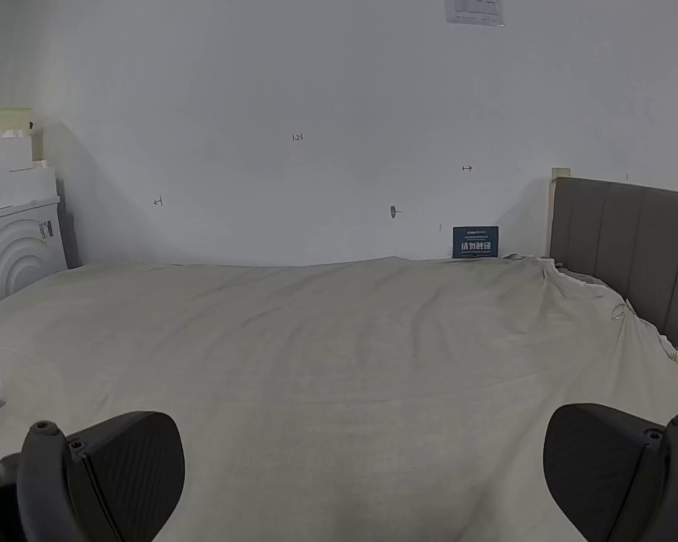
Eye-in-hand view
### Depth ordering question: pixel (x=446, y=442) in front of pixel (x=444, y=10) relative to the camera? Return a boolean.
True

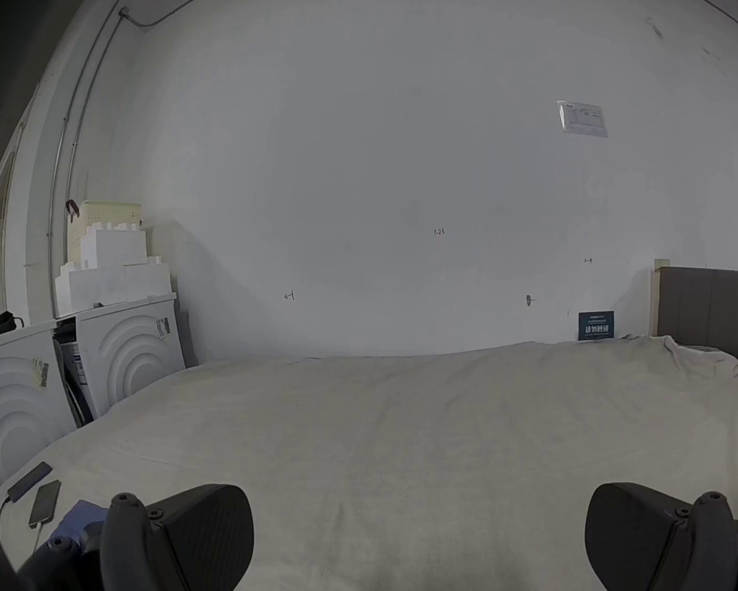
### Depth ordering question: pixel (x=521, y=353) in front of pixel (x=177, y=413) relative to the camera? Return a boolean.
False

